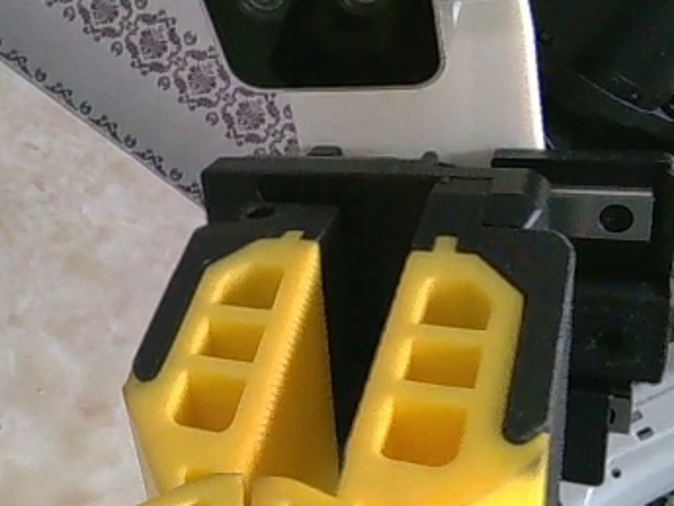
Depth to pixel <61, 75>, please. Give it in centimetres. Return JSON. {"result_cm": 77.6}
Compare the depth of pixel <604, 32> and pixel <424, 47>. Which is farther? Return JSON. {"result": "pixel <604, 32>"}
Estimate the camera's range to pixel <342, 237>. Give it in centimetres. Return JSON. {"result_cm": 15.6}
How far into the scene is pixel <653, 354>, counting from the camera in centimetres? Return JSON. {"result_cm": 15.9}
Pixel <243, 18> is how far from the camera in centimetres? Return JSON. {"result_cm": 14.0}
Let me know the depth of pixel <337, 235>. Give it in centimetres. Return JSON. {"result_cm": 15.2}
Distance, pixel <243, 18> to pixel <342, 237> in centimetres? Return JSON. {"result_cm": 4.7}
